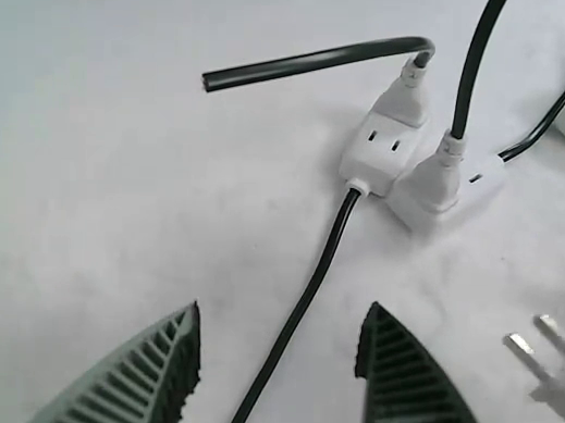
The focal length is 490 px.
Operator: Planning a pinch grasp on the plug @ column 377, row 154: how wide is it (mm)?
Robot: 30 mm.
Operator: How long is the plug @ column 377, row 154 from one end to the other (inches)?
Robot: 2.2 in.
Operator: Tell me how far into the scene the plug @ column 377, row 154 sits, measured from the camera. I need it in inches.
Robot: 9.6 in.
